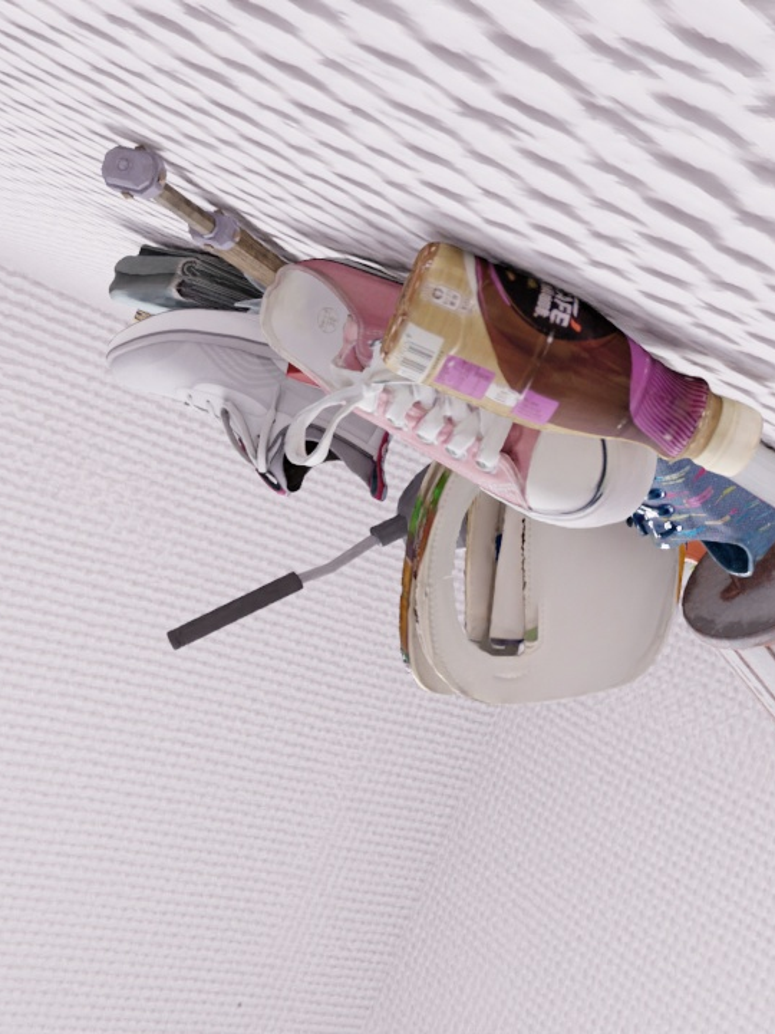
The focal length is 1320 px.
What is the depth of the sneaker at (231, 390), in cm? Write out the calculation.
Opposite edges: (129, 325), (383, 499)
True span across the line of sight ~ 23.0 cm
Span in the image = sqrt((383 - 129)**2 + (499 - 325)**2) = 308 px
Distance = focal length * true span / span in the image = 1320 * 23.0 / 308 = 98.6 cm
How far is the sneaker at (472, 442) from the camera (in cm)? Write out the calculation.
Opposite edges: (275, 280), (630, 515)
True span across the line of sight ~ 21.0 cm
Span in the image = sqrt((630 - 275)**2 + (515 - 280)**2) = 426 px
Distance = focal length * true span / span in the image = 1320 * 21.0 / 426 = 65.1 cm
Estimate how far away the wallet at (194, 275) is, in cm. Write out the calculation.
Opposite edges: (108, 290), (261, 291)
True span across the line of sight ~ 12.1 cm
Span in the image = sqrt((261 - 108)**2 + (291 - 290)**2) = 153 px
Distance = focal length * true span / span in the image = 1320 * 12.1 / 153 = 104.4 cm
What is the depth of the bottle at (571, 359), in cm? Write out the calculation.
Opposite edges: (399, 298), (761, 443)
True span across the line of sight ~ 16.9 cm
Span in the image = sqrt((761 - 399)**2 + (443 - 298)**2) = 390 px
Distance = focal length * true span / span in the image = 1320 * 16.9 / 390 = 57.2 cm
